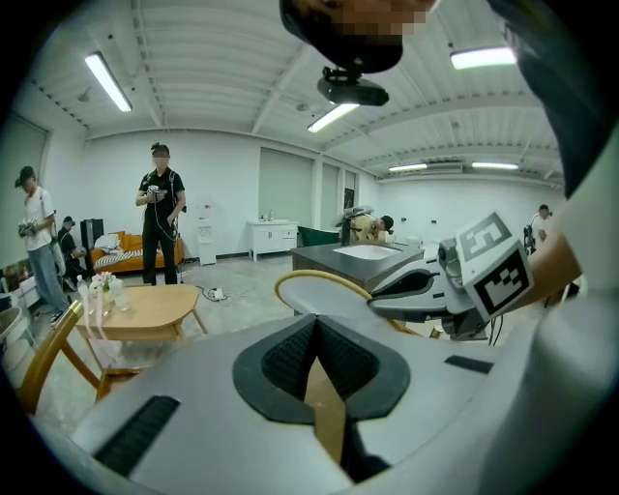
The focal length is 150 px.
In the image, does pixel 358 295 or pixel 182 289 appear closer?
pixel 358 295

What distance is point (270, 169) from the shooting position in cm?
306.8

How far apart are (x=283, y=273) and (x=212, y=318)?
50.09 inches

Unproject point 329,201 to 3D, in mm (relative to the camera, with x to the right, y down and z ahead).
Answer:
(458, -1328, 4262)

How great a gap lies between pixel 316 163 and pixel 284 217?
1696 mm

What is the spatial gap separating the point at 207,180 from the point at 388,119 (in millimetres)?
3522

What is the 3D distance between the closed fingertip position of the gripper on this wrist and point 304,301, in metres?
0.082

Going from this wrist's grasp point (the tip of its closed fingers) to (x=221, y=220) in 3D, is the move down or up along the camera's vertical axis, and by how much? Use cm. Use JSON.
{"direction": "up", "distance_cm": 55.2}

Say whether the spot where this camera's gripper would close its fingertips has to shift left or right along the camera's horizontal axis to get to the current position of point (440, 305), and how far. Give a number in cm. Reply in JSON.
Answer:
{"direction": "right", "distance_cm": 12.5}

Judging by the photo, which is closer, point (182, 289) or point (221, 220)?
point (182, 289)

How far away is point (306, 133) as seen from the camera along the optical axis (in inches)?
111.85

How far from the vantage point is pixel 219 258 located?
8.897 ft

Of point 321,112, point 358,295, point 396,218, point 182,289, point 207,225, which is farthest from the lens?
point 396,218

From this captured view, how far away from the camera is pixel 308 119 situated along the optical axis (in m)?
2.281

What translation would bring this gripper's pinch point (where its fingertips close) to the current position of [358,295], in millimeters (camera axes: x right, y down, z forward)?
(53, 15, 82)

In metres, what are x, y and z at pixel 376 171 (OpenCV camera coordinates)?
(2.200, -2.613, 4.596)

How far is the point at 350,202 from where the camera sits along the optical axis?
4758 millimetres

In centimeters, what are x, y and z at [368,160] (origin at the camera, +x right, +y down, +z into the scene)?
(170.2, -268.3, 409.1)

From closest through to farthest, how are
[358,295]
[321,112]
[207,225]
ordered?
1. [358,295]
2. [321,112]
3. [207,225]

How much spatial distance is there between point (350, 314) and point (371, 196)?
555.2 centimetres

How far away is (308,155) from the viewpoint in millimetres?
3451

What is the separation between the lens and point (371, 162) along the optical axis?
4006 mm

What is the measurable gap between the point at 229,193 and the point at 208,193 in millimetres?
418

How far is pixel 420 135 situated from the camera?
223.0 cm

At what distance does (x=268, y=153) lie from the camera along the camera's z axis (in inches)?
116.06

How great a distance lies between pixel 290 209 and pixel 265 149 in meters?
1.546
